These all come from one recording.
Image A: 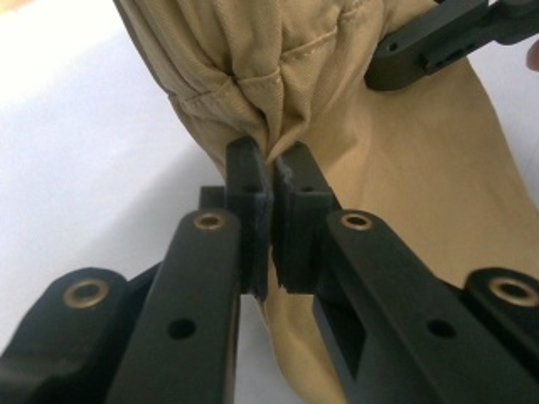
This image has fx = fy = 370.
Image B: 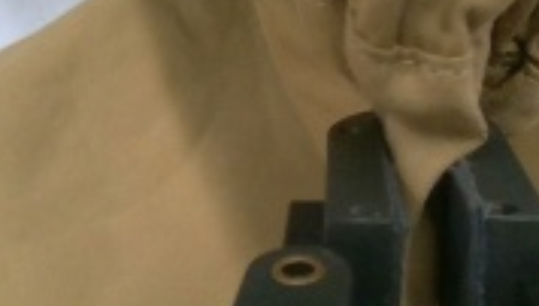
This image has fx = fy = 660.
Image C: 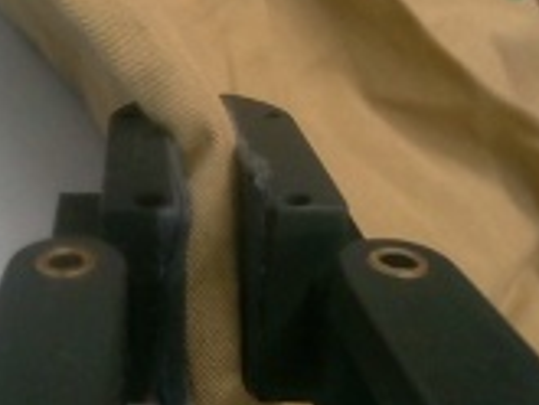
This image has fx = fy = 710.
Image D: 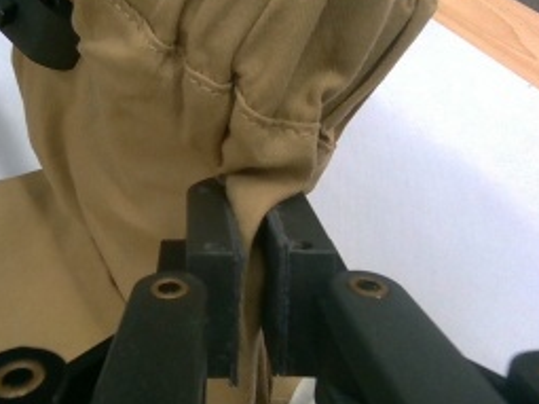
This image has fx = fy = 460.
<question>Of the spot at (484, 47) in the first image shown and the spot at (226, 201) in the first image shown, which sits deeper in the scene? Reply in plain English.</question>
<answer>That would be the spot at (484, 47) in the first image shown.</answer>
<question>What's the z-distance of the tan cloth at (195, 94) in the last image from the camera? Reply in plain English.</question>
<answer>Its depth is about 3.4 in.</answer>
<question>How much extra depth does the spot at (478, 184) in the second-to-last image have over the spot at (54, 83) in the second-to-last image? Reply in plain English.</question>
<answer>Just about 1.2 in.</answer>
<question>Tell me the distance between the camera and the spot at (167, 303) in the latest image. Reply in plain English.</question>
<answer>2.5 in or so.</answer>
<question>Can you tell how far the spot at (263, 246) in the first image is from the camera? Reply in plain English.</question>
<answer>Its depth is about 3.5 in.</answer>
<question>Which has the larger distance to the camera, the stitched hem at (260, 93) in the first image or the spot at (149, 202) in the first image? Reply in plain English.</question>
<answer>That would be the spot at (149, 202) in the first image.</answer>
